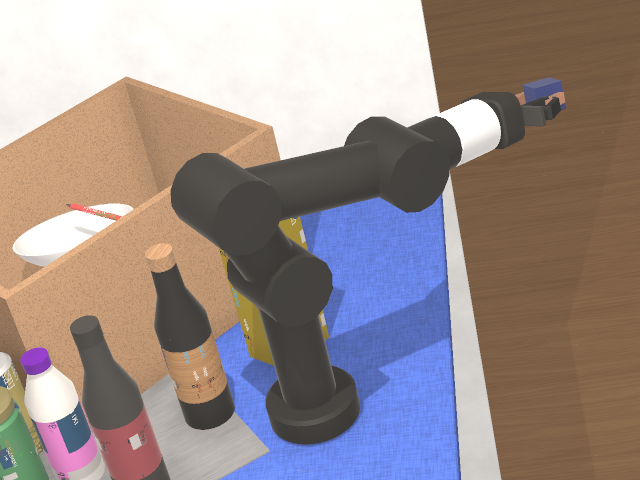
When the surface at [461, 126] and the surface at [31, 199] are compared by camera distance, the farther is the surface at [31, 199].
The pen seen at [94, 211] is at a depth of 1.71 meters.
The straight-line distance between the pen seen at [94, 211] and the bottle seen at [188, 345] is 0.30 meters.
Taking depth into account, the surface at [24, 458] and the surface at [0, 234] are 0.40 meters apart.
